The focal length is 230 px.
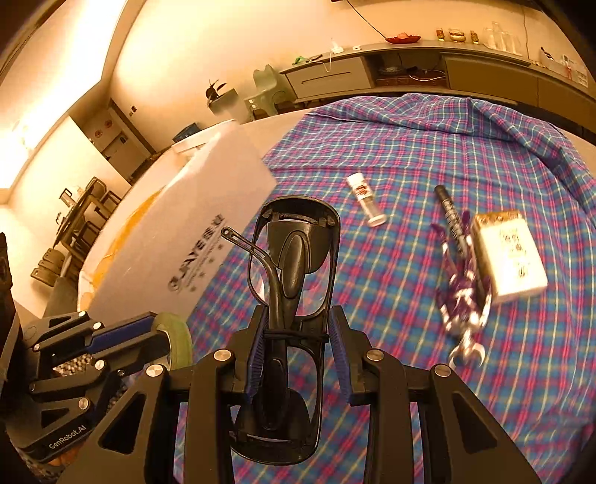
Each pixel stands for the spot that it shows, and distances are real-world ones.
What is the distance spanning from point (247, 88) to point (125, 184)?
3.172 metres

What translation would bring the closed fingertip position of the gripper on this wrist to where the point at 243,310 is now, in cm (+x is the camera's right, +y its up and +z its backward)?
(-5.7, -2.3, -9.7)

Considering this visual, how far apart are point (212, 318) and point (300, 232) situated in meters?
0.175

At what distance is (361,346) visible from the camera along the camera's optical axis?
0.269 feet

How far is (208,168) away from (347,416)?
270 mm

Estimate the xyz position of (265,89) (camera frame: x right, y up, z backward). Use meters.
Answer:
(-0.284, 1.449, -1.650)

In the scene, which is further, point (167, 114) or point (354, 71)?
point (167, 114)

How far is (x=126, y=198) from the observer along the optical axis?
32.4cm

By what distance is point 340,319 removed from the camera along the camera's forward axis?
0.331ft

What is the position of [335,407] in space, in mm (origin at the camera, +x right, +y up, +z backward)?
(28, -114, -140)

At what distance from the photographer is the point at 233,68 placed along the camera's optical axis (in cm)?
166.6

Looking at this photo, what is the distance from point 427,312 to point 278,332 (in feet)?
0.389

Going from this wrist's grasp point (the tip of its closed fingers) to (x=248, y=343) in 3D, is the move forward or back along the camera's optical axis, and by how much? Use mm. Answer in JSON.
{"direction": "back", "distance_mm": 46}

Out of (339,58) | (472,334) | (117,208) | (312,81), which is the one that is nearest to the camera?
(472,334)

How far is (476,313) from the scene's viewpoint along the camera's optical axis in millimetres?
113

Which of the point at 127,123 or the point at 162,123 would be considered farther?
the point at 127,123

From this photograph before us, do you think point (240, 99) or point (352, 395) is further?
point (240, 99)

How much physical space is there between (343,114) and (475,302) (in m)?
0.373

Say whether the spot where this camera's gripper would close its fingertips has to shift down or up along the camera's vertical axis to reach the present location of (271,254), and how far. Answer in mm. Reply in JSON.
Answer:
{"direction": "up", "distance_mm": 36}

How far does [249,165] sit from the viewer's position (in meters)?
0.277

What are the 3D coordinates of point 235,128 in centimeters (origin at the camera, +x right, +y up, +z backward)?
(-7.6, 15.3, -24.7)

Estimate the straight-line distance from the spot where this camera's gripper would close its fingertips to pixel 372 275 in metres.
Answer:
0.088

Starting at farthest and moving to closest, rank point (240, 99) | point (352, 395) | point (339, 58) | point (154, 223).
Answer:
point (240, 99) > point (339, 58) > point (154, 223) > point (352, 395)

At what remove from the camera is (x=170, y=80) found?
80.61 inches

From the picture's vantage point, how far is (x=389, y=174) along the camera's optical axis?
0.244 metres

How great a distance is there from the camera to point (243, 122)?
206.9 centimetres

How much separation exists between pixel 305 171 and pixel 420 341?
0.875ft
